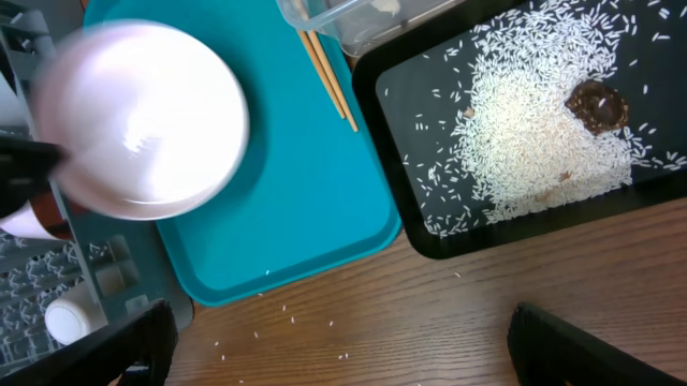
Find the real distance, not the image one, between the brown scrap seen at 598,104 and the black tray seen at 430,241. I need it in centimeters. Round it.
approx. 17 centimeters
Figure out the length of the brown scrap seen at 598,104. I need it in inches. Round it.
approx. 2 inches
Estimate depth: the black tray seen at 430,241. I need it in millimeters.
approx. 327 millimeters
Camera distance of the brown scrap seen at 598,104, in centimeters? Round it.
approx. 26 centimeters
